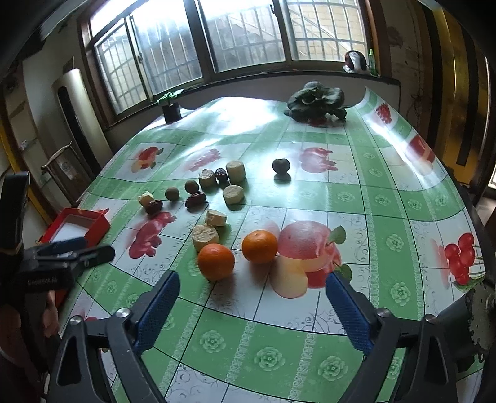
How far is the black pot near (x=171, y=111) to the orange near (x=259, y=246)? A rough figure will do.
570 mm
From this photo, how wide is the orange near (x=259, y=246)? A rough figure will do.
33 mm
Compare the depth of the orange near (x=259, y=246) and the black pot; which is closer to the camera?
The orange
